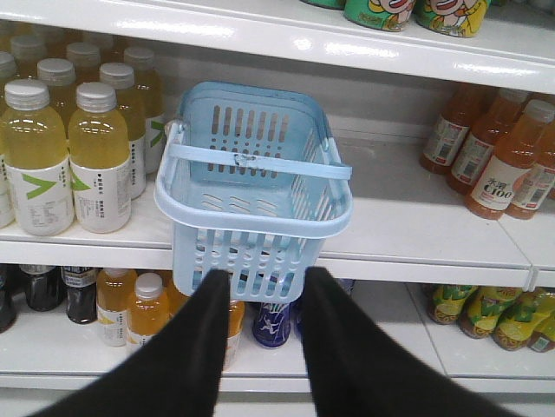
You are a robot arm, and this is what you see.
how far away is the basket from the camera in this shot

26.8 in

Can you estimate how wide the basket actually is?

7.7 in

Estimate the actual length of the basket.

11.4 in

